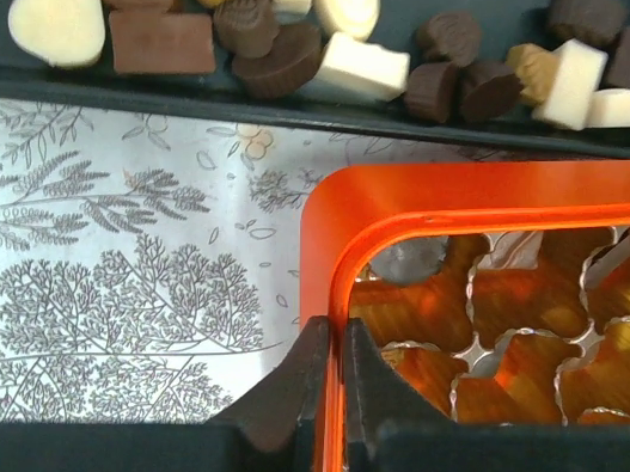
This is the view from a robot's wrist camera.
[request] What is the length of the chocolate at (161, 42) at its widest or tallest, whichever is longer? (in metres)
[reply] approximately 0.035 metres
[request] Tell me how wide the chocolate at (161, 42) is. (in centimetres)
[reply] approximately 2.1 centimetres
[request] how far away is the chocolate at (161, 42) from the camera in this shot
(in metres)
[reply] approximately 0.189 metres
